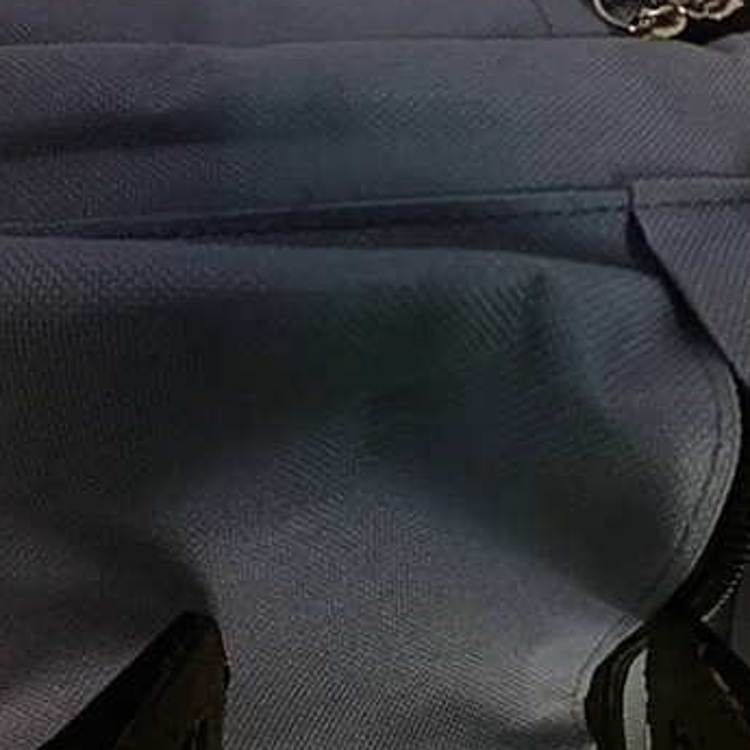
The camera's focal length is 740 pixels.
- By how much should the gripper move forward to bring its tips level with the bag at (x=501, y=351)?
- 2 centimeters
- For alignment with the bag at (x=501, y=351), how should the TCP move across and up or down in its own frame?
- right 1 centimeter, up 4 centimeters
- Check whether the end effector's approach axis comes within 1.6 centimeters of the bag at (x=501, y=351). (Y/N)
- N
